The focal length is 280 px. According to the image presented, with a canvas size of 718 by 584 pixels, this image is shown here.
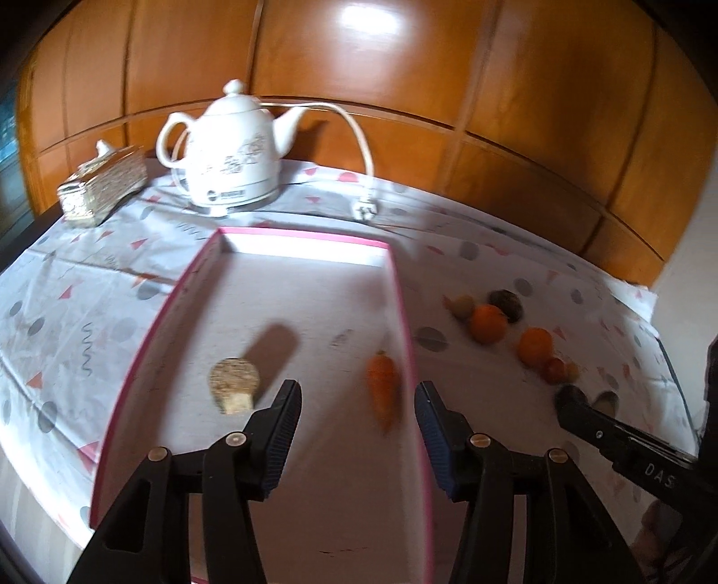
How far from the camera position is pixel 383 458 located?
0.159 meters

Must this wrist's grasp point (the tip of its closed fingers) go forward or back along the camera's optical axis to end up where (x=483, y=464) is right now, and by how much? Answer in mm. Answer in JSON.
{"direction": "back", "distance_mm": 66}

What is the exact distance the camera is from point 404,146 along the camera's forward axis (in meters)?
0.416

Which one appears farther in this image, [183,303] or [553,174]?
[553,174]

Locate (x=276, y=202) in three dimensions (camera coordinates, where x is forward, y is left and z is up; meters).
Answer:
(0.385, 0.123, 0.168)

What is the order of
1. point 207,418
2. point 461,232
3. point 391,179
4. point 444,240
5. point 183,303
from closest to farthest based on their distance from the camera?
point 207,418
point 183,303
point 444,240
point 461,232
point 391,179

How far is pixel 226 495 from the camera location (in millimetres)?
52

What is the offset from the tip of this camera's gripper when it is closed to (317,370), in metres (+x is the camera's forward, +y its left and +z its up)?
(0.067, 0.028, -0.008)

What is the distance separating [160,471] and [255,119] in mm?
391

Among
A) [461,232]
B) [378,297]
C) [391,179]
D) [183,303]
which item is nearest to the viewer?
[183,303]

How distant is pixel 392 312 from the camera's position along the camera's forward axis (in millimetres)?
234

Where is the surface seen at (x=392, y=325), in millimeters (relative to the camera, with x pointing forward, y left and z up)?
(231, -30, -10)

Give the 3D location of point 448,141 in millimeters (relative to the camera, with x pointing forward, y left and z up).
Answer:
(398, -162, 301)

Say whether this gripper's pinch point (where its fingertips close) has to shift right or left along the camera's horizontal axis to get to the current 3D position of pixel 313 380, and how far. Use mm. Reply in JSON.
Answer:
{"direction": "left", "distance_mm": 31}

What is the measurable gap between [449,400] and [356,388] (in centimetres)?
7.5

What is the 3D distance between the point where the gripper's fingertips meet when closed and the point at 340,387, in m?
0.064

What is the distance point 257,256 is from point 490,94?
0.457m

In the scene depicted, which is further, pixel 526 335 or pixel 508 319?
pixel 508 319

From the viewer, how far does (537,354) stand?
0.233 meters

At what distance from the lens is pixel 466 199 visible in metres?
0.465

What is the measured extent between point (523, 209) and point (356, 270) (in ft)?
1.334

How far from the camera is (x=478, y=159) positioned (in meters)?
0.407

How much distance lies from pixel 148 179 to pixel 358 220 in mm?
464

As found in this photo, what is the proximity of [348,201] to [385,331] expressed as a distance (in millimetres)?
270

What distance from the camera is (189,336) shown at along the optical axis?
0.194 meters

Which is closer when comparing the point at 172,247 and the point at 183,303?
the point at 183,303

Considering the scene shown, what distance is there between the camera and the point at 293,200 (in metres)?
0.395
